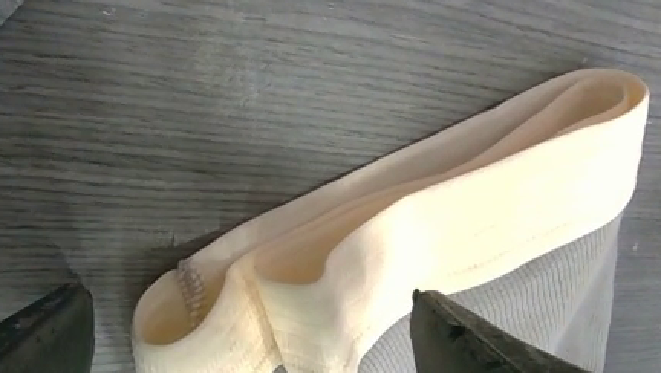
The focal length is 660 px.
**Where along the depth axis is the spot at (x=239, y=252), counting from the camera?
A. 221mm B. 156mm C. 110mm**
B

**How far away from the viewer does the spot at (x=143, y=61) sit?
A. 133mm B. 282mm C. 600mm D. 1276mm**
A

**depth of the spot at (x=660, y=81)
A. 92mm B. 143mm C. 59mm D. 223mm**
D

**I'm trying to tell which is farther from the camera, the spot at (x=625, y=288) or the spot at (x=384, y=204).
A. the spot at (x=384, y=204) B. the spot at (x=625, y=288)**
B

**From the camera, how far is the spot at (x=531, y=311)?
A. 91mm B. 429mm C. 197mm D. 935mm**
C

